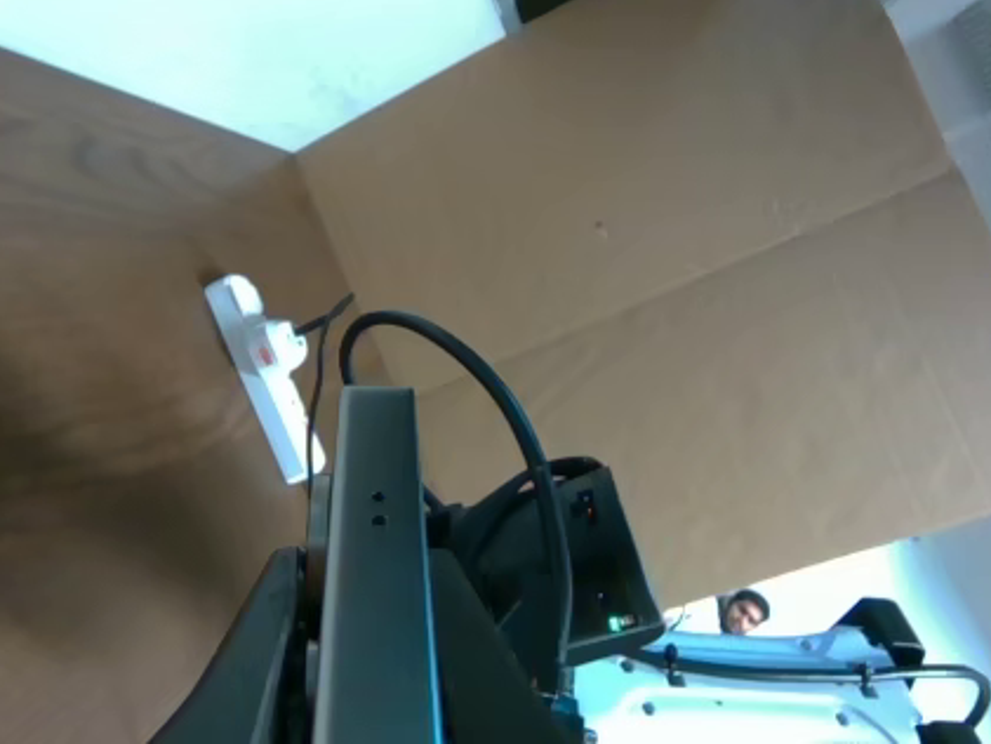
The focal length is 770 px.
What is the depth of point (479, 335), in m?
1.091
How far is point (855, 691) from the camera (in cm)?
33.9
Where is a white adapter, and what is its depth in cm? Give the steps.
Location: (269, 347)
Edge pixels: (235, 275), (305, 432)
Apparent span = √((305 - 235)² + (432 - 275)²) = 172 px
Actual span ≈ 16.8 cm
Depth = focal length · actual span / apparent span = 770 · 16.8 / 172 = 75.2 cm
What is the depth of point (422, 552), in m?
0.083
